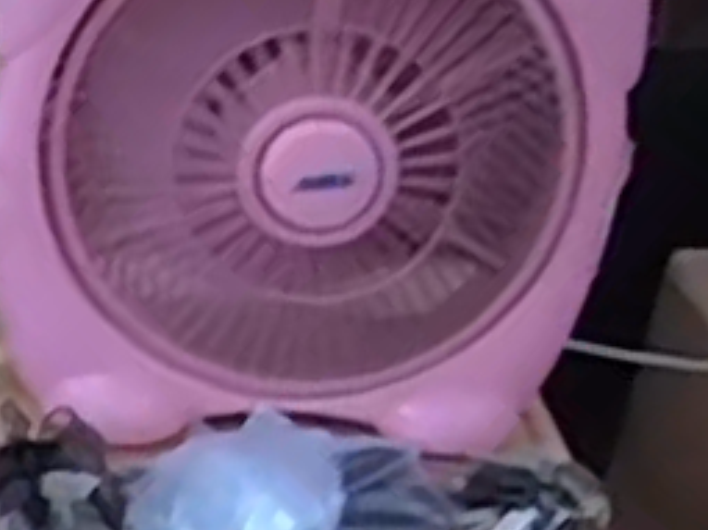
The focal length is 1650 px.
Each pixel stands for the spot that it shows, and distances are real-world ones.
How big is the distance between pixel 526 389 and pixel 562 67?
179mm

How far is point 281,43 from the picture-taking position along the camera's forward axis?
0.812m

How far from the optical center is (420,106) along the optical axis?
816 millimetres

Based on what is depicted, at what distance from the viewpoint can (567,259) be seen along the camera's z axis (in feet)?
2.839

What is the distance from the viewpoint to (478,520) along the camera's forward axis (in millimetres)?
837

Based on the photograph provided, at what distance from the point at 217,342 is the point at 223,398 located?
3.89 inches

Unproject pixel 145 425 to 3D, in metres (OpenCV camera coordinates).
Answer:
(-0.109, 0.085, 0.860)

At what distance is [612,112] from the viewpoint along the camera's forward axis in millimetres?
834

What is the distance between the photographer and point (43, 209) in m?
0.820

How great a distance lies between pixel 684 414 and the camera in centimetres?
105.0

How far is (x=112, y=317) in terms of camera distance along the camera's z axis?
844 millimetres

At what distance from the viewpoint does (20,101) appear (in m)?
0.795

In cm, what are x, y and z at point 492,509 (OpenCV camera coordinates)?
(6.9, 12.2, 83.6)

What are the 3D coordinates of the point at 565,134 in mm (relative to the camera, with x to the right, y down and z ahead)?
(106, -66, 854)

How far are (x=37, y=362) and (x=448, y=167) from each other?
0.235 meters
